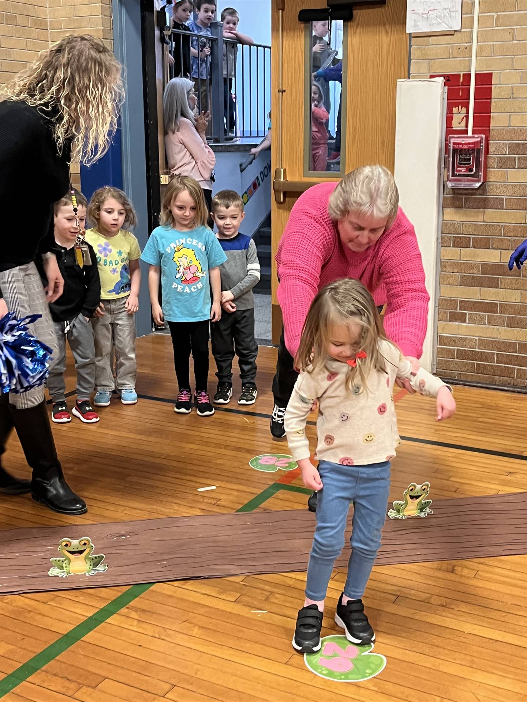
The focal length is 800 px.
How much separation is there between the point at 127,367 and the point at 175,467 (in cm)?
104

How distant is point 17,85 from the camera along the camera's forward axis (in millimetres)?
2664

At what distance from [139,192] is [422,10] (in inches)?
90.7

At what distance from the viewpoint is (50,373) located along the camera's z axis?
13.5 ft

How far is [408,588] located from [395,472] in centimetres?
92

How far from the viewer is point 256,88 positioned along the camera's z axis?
9750 millimetres

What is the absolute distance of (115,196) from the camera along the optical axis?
417 cm

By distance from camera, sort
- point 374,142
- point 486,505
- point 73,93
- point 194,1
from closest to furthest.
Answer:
point 73,93, point 486,505, point 374,142, point 194,1

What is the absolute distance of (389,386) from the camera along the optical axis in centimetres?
215

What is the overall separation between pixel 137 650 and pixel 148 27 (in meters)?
4.55

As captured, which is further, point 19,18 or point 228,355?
point 19,18

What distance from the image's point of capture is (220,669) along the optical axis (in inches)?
83.5

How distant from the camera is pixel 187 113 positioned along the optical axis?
19.5ft

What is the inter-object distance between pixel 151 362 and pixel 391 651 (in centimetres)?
326

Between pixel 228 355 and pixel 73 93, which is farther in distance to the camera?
pixel 228 355

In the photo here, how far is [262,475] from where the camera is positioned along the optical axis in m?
3.41

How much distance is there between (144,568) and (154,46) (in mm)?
4109

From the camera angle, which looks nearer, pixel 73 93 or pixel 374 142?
pixel 73 93

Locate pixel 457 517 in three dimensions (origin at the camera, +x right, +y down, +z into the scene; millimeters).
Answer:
(722, 621, 2986)

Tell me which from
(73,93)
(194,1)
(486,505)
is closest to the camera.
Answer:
(73,93)

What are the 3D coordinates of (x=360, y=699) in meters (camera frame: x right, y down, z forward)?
(0.24, 0.87, 2.00)

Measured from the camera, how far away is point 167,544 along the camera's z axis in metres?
2.79

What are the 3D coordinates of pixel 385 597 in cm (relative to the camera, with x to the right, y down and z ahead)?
(38, 76, 248)
